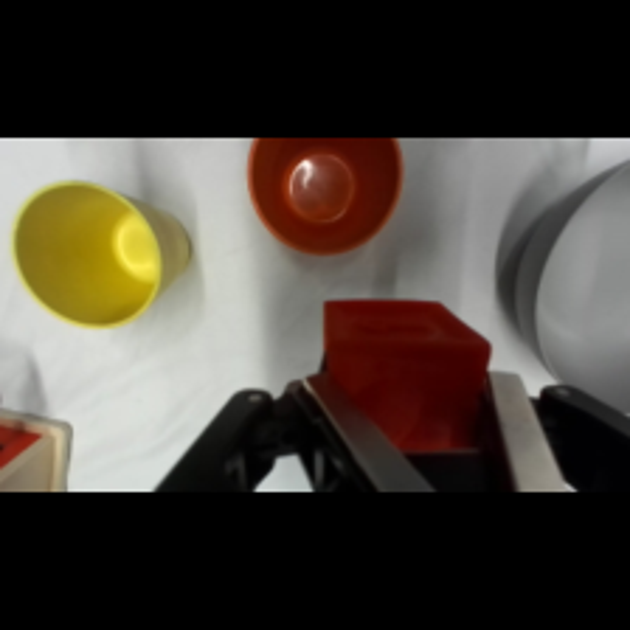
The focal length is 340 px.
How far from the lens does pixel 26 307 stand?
0.27m

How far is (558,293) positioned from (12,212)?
16.55 inches

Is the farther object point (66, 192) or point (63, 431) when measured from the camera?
point (63, 431)

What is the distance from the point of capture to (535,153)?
0.807ft

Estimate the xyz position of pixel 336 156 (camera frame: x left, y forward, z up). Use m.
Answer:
(-0.014, 0.241, 0.116)

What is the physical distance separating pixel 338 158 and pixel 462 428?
20.0cm

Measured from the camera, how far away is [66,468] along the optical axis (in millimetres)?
304

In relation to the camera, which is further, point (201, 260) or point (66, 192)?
point (201, 260)

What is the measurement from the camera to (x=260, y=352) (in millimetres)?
284

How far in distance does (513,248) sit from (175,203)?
25.9 cm

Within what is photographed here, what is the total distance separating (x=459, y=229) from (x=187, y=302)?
0.22 m

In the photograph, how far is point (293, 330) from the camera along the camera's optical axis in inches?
10.99

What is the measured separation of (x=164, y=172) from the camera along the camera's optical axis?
0.800 ft

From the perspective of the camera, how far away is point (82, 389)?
28.9 cm

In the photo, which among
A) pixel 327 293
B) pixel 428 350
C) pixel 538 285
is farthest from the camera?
pixel 327 293

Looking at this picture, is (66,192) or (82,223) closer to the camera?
(66,192)

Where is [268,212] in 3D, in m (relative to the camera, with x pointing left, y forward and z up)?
(0.027, 0.194, 0.061)

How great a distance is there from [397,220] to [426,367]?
0.572 feet

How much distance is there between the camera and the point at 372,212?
0.21 m

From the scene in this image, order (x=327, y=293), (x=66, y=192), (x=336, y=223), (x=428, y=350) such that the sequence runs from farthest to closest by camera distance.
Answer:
(x=327, y=293), (x=336, y=223), (x=66, y=192), (x=428, y=350)

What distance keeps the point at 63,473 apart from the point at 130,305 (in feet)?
0.64

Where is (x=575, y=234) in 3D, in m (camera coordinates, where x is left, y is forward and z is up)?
(-0.198, 0.260, 0.065)

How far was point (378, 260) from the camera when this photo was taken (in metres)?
0.27
